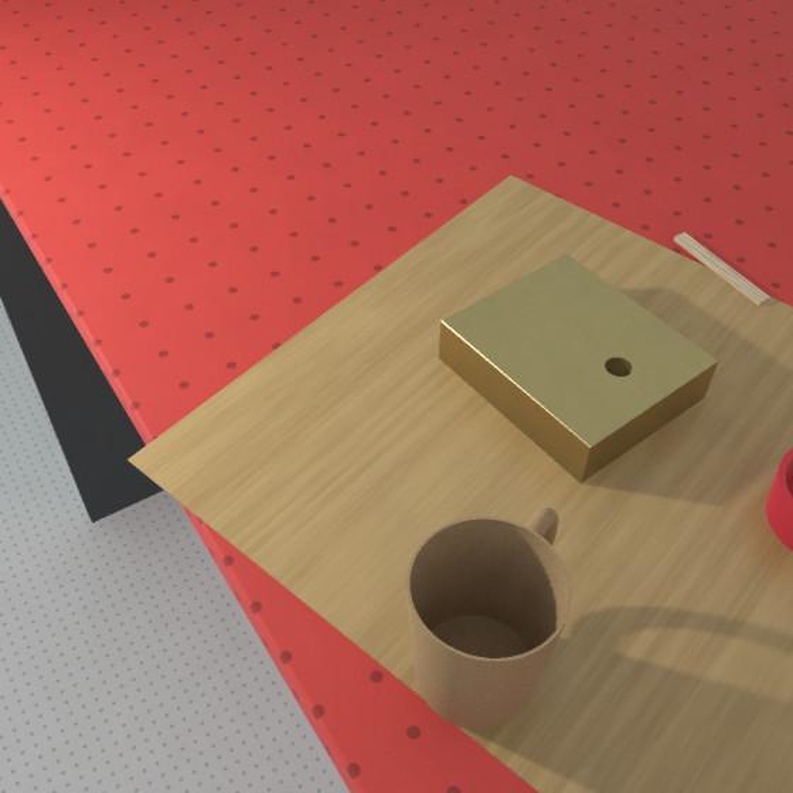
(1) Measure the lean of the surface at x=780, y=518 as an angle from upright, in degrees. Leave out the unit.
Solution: 5
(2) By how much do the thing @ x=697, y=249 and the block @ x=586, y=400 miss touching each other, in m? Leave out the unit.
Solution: 0.10
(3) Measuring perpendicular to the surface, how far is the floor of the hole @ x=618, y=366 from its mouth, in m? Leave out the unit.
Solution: 0.01
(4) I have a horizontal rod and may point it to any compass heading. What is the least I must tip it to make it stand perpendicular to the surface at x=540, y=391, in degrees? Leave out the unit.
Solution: 89
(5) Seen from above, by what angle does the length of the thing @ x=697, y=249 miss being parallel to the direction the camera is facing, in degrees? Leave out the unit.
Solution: 32
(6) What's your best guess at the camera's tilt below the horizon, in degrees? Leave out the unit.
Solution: 48
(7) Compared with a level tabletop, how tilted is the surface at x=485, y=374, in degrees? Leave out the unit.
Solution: 90
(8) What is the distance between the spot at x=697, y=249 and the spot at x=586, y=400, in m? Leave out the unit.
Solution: 0.22
